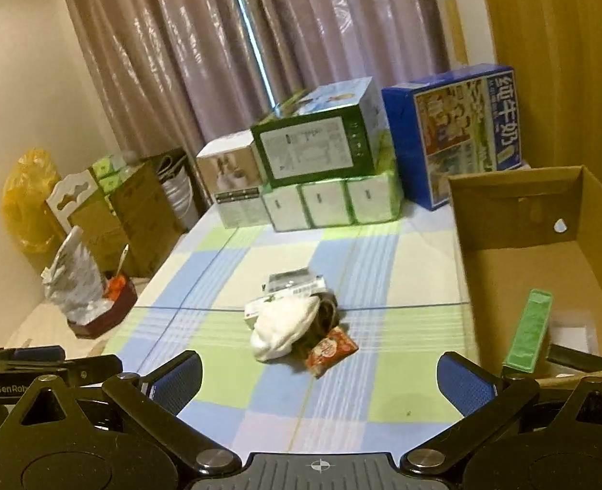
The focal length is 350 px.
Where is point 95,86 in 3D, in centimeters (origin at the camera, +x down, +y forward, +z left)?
(-94.9, 174.1, 121.8)

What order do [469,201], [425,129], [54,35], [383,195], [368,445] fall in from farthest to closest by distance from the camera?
[54,35]
[383,195]
[425,129]
[469,201]
[368,445]

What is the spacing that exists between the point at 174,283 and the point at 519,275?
62.4 cm

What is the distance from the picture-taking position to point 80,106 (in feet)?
5.751

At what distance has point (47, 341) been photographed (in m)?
1.198

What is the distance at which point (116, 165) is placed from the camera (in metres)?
1.487

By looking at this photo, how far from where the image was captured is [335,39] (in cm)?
138.5

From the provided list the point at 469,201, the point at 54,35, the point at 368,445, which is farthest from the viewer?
the point at 54,35

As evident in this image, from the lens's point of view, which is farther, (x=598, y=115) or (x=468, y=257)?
(x=598, y=115)

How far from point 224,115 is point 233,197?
1125 mm

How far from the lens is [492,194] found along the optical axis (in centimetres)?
45.3

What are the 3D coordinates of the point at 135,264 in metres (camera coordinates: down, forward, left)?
(0.070, 1.347, 0.669)

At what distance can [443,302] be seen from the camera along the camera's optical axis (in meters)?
0.456

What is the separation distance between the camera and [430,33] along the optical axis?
1264 millimetres

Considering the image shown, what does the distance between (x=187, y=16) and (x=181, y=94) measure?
41.1 cm

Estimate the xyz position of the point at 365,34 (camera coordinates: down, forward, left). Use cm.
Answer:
(-90.6, 134.0, -26.3)

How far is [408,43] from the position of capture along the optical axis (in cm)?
133.7

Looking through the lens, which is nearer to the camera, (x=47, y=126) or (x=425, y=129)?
(x=425, y=129)

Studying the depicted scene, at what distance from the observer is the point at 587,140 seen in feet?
2.105

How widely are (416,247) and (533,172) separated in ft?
0.747

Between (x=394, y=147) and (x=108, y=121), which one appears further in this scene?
(x=108, y=121)

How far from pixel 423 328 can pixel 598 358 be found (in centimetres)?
22.5

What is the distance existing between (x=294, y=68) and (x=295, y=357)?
140.8 centimetres
